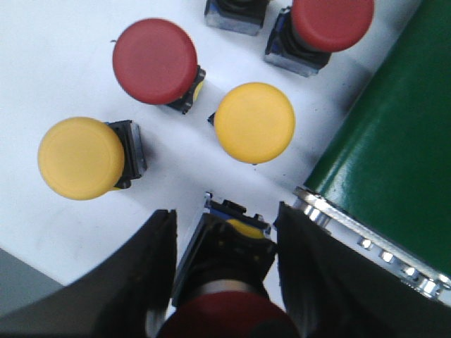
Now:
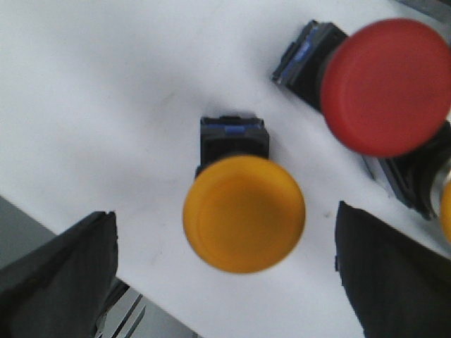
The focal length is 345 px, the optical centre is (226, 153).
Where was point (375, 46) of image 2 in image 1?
[135, 38]
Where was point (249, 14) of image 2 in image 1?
hidden
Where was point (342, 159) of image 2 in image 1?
[210, 145]
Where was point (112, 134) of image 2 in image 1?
[30, 154]
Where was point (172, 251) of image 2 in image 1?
[90, 244]
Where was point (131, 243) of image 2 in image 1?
[56, 242]
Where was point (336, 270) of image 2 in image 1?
hidden
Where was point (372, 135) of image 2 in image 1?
[148, 90]
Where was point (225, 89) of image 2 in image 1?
[110, 107]
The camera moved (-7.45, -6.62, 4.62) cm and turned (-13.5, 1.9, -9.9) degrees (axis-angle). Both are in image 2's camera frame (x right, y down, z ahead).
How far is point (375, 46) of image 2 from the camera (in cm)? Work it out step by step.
In image 1: (135, 38)
Lens distortion: small
Without the rotation = (135, 38) rotated by (13.5, -1.9, 9.9) degrees = (142, -81)
Shift in x = 142 - 375 = -233 px
Pixels from centre = 142 - 226 = -84 px
Depth = (focal length * move right - pixels from centre * move ahead) / shift = (345 * (-7.45) - (-84) * 4.62) / (-233) = (-2570.25 - (-388.08)) / (-233) = -2182.17 / (-233) = 9.4 cm
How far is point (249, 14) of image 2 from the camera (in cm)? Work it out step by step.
In image 1: hidden, so can't triangulate
Estimated depth ≈ 16.1 cm
